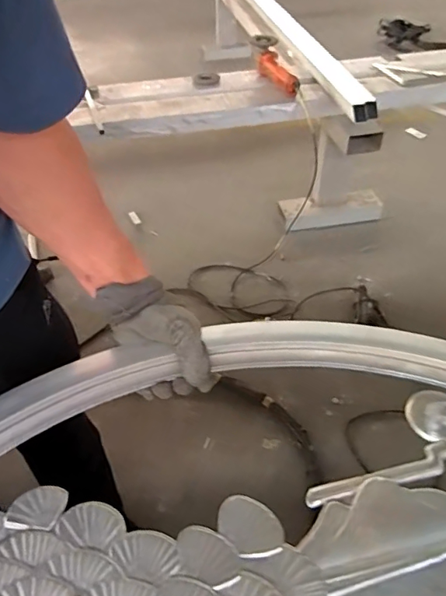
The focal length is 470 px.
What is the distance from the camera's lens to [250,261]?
5.615ft

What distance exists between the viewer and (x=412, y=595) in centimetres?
38.2

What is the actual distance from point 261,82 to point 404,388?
1.078 metres

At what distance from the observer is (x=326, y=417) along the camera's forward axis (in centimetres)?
127.2

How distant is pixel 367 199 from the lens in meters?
1.820

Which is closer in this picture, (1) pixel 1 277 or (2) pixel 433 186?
(1) pixel 1 277

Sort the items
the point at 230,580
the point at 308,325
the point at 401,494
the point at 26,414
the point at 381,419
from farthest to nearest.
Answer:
the point at 381,419 > the point at 308,325 > the point at 26,414 > the point at 401,494 > the point at 230,580

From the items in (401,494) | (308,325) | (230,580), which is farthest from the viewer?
(308,325)

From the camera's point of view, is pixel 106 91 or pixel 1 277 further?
pixel 106 91

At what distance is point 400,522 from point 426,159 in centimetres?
218.5

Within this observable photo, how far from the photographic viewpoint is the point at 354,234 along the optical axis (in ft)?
6.257

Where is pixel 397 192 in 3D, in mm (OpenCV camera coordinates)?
(777, -469, 2114)

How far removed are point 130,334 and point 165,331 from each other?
44 mm

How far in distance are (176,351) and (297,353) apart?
5.17 inches

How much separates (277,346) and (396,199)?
5.837 feet

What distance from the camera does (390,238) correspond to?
1.907 metres

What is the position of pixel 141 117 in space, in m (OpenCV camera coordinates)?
(-0.256, -0.570, 1.498)

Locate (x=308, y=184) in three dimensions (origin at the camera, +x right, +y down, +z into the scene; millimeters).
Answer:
(338, -446, 1870)

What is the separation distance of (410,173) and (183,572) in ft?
7.104

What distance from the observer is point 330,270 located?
1771mm

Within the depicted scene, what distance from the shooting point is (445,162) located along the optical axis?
7.257 feet

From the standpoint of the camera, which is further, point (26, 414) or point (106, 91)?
point (106, 91)

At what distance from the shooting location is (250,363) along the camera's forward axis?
513 mm
